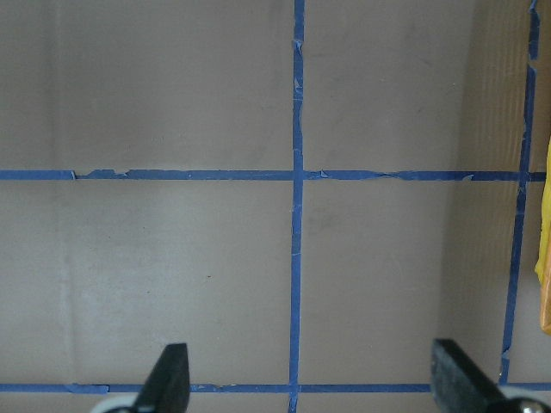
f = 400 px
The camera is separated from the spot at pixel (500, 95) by 40.4 centimeters.
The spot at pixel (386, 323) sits 43.5 centimeters from the camera.
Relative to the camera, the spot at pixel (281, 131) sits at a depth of 40.6 centimeters.
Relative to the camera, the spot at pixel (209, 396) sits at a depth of 44.4 centimeters.
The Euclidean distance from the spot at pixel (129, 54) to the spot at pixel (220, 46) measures 9.1 centimeters.
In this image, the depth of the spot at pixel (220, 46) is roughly 39.4 centimeters.
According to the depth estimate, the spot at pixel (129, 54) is 39.4 centimeters from the camera.
